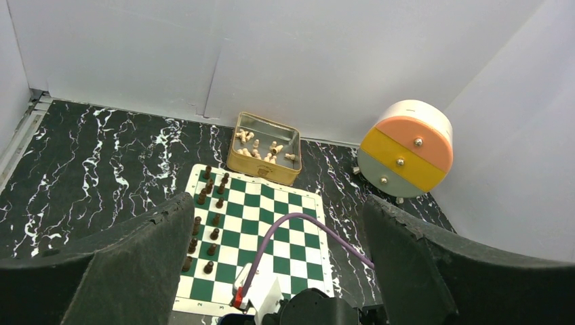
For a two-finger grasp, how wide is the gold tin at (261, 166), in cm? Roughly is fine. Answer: Maybe 20 centimeters.
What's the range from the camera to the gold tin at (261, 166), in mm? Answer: Its depth is about 719 millimeters.
